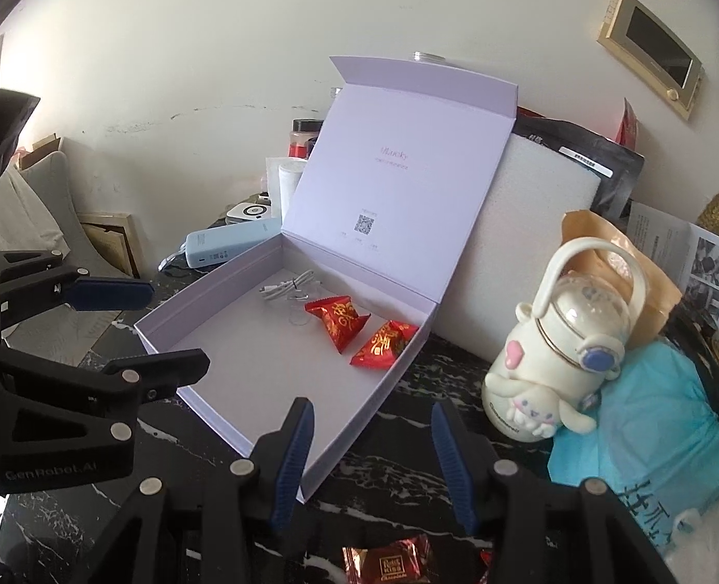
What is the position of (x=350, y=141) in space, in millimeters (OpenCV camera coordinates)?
(-12, -186, 361)

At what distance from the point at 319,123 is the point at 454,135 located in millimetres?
270

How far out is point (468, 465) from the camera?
73mm

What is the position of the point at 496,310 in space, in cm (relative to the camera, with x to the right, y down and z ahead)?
(14.6, 1.8, 31.7)

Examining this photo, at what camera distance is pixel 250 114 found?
53.5 cm

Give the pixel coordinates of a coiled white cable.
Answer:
(289,288)

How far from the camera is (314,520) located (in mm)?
198

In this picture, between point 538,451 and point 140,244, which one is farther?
point 140,244

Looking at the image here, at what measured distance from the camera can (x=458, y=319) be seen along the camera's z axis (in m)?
0.34

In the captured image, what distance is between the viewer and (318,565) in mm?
169

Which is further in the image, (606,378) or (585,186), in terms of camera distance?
(585,186)

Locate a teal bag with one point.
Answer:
[659,430]

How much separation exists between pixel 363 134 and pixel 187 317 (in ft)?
0.96

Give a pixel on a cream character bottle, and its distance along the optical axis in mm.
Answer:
(555, 358), 201 mm

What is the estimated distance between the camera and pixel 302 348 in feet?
1.08

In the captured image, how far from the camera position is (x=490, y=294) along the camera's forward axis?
0.32m

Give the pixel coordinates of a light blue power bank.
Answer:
[229,241]

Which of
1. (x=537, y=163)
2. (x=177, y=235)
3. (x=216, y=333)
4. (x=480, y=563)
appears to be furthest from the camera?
(x=177, y=235)

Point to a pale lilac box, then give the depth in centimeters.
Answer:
(374, 394), 23.9 centimeters

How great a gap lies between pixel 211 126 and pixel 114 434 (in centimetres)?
67.9

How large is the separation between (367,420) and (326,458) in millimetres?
68

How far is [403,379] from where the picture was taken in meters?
0.32
